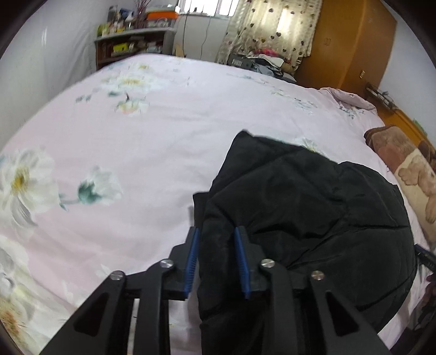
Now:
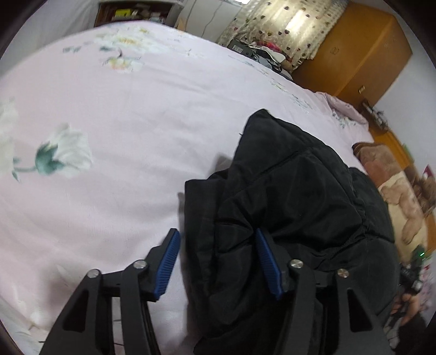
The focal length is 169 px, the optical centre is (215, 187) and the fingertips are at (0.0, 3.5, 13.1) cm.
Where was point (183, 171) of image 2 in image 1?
[191, 189]
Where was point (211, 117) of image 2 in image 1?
[212, 141]
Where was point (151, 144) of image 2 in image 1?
[165, 173]
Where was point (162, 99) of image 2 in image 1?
[169, 134]
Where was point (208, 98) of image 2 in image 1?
[209, 124]
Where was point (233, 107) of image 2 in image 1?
[232, 127]
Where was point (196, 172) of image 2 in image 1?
[202, 188]
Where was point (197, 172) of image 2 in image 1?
[203, 189]
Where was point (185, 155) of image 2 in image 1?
[192, 177]
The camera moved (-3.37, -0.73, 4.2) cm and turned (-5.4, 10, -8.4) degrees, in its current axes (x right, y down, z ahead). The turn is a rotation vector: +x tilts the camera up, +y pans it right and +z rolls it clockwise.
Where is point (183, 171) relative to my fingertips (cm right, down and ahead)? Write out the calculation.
Match in image 1: (191, 189)
Lens distortion: small
With the camera's turn undone = (191, 189) rotated by (5.4, -10, 8.4) degrees = (161, 167)
Parallax in x = 161 - 183 = -22 px
Pixels from centre = 161 - 215 = -54 px
Depth = (focal length · move right - pixels from centre · move ahead) / parallax = (169 · (-3.37) - (-54) · 4.2) / (-22) = (-569.53 - (-226.8)) / (-22) = -342.73 / (-22) = 15.6 cm
Right of the camera = (x - centre x) · depth / focal length = (183 - 215) · 15.6 / 169 = -3.0 cm
Down from the camera = (y - centre y) · depth / focal length = (171 - 187) · 15.6 / 169 = -1.5 cm
From the fingertips = (right, down, depth) - fingertips = (-3.0, -1.5, 15.6) - (0.0, 3.5, 13.1) = (-3.0, -5.0, 2.5) cm
Between the fingers? no
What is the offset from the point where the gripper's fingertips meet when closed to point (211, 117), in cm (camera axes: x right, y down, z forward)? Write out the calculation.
Match in image 1: (212, 141)
Lens distortion: small
With the camera's turn undone = (212, 141) rotated by (5.4, -10, 8.4) degrees = (190, 120)
Parallax in x = 190 - 211 = -21 px
Pixels from centre = 190 - 215 = -25 px
Depth = (focal length · move right - pixels from centre · move ahead) / parallax = (169 · (-3.37) - (-25) · 4.2) / (-21) = (-569.53 - (-105)) / (-21) = -464.53 / (-21) = 22.1 cm
Right of the camera ≈ -0.5 cm
Down from the camera ≈ -9.9 cm
From the fingertips = (right, down, depth) - fingertips = (-0.5, -9.9, 22.1) - (0.0, 3.5, 13.1) = (-0.5, -13.4, 9.0) cm
Between the fingers? no
